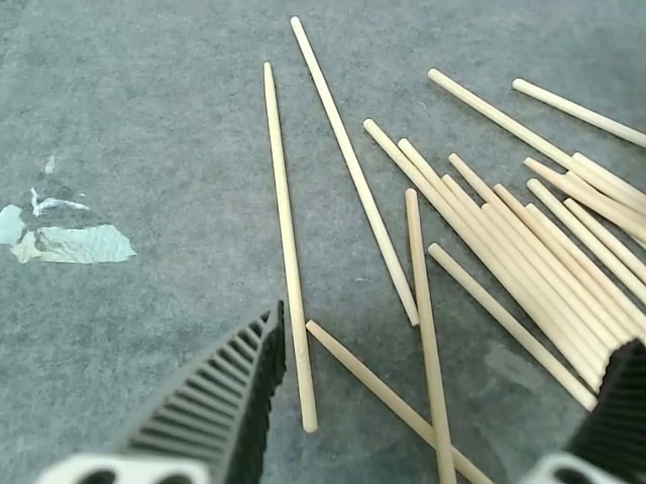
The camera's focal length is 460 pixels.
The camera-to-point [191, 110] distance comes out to 194 mm.
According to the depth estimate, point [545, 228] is 178 mm from the camera.
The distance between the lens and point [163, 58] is 202 mm.
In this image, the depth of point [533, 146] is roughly 193 mm.
